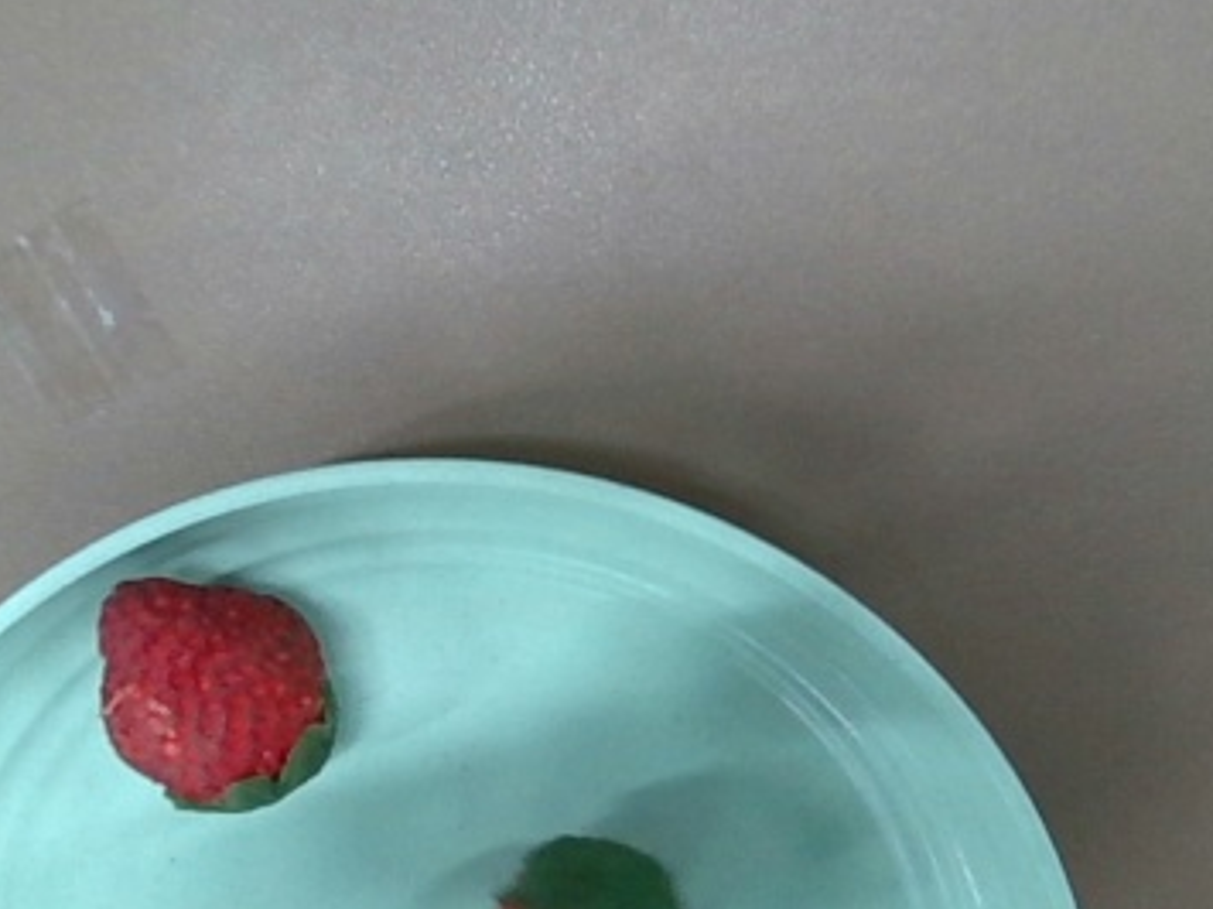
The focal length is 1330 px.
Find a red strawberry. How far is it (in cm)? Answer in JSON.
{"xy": [220, 712], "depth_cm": 18.2}
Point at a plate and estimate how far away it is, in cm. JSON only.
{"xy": [568, 654], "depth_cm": 20.7}
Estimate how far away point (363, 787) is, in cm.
21.2
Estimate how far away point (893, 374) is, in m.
0.20
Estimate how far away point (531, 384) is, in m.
0.20
